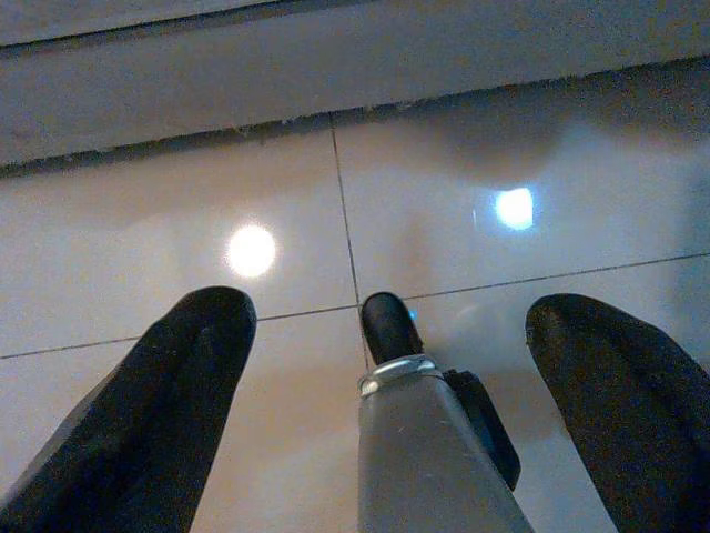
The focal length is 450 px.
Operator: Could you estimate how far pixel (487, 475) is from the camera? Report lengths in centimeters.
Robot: The camera is 17.2 centimeters from pixel (487, 475).
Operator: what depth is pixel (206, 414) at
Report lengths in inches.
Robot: Roughly 3.0 inches.
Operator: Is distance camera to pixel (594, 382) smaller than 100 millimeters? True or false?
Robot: true
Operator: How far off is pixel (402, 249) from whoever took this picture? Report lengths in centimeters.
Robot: 62.0 centimeters, roughly.
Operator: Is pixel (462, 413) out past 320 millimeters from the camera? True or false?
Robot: false
